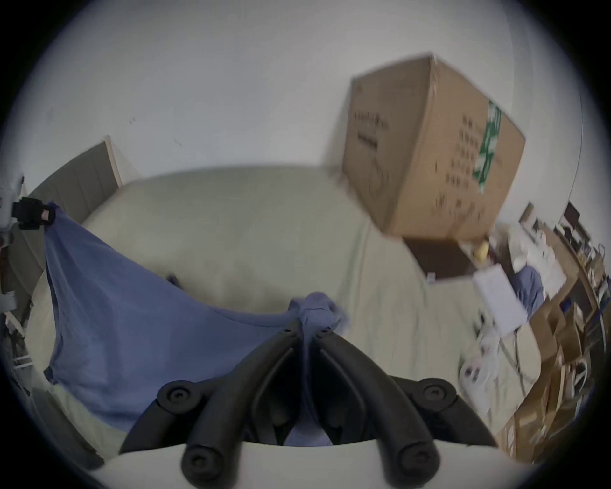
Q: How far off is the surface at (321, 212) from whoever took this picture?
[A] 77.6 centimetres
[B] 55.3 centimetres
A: B
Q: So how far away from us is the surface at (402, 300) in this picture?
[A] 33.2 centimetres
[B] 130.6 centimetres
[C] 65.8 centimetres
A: A
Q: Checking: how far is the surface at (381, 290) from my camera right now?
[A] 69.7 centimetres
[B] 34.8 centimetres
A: B
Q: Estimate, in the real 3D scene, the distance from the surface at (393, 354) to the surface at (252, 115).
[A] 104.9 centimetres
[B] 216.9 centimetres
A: A
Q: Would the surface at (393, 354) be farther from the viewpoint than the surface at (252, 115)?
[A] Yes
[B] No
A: B
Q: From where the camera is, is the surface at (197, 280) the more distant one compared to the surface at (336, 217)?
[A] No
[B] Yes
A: A
